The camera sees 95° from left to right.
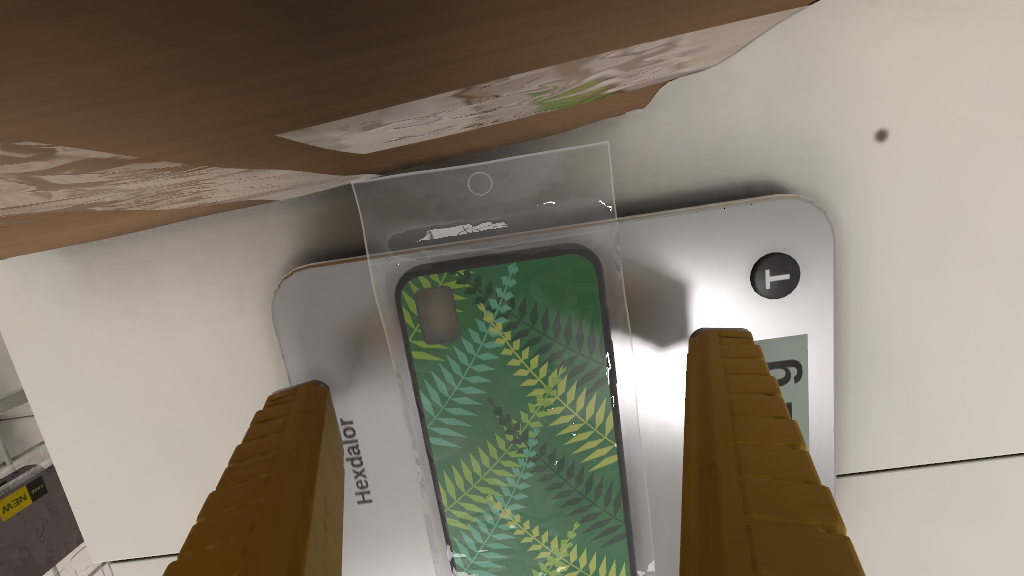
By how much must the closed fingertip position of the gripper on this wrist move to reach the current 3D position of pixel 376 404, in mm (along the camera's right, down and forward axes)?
(-55, 12, 29)

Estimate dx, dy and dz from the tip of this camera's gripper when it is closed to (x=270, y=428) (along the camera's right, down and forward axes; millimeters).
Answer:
(-65, 2, -37)

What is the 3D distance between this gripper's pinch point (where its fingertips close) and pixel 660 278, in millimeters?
71

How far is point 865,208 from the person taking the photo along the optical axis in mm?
191

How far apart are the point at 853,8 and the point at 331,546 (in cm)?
24.3

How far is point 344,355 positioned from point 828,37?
0.223 meters

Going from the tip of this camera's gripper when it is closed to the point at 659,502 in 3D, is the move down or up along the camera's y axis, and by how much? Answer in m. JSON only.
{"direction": "down", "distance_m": 0.056}

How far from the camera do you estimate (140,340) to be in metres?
0.208

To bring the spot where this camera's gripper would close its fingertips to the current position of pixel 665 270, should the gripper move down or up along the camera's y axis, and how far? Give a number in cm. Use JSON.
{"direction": "up", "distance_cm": 4.3}

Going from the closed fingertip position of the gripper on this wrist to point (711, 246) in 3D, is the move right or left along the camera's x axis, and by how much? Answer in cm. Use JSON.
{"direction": "right", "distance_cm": 7.5}

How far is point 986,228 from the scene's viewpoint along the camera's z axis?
192 mm

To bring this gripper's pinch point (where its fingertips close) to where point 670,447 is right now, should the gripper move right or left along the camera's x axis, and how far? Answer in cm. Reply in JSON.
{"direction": "right", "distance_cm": 6.6}

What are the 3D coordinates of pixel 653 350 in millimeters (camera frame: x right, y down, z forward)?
(56, 25, 186)

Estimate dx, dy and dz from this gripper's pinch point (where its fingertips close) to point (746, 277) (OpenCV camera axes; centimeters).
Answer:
(9.0, -4.0, 1.5)

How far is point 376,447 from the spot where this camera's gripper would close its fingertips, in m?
0.072

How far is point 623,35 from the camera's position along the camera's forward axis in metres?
0.062

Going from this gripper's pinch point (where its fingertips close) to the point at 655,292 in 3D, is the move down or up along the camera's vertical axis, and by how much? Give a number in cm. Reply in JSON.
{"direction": "up", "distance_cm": 3.4}

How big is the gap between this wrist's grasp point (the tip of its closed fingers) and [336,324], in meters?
0.075

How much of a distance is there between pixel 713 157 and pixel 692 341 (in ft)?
0.267

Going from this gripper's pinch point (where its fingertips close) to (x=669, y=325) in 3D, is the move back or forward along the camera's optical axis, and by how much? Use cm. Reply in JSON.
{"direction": "forward", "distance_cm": 1.9}
